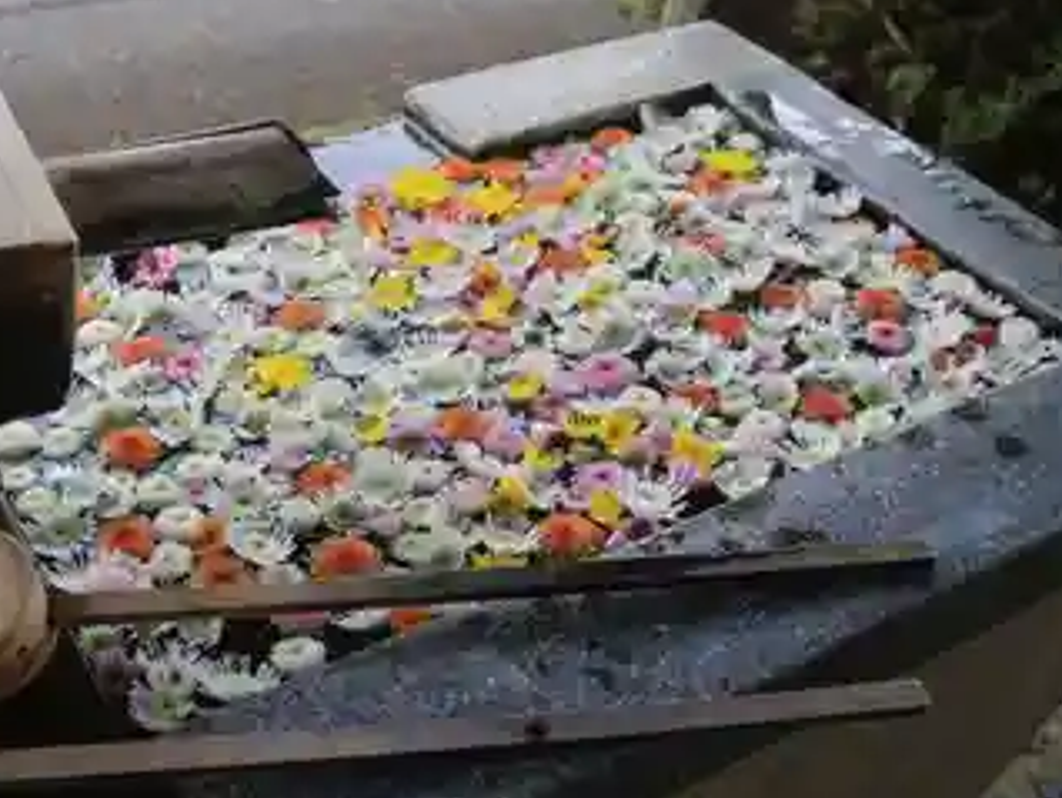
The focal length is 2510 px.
Prompt: how long is the bamboo ladle handle near column 492, row 582 actually, not in the image
Roughly is fine.
Response: 39 centimetres

Prompt: Which is the more faraway one, the bamboo ladle handle near column 492, row 582 or the stone slab near column 579, row 88?
Response: The stone slab

